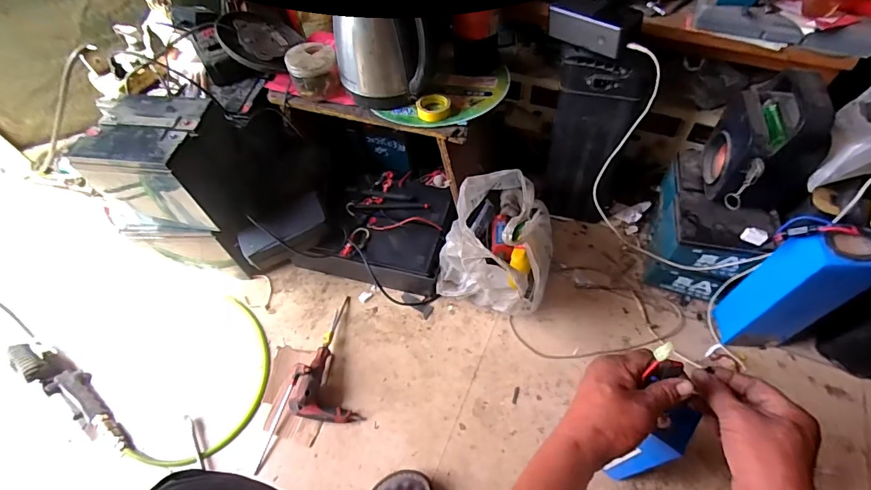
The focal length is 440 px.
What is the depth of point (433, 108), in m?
0.739
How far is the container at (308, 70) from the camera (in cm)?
78.9
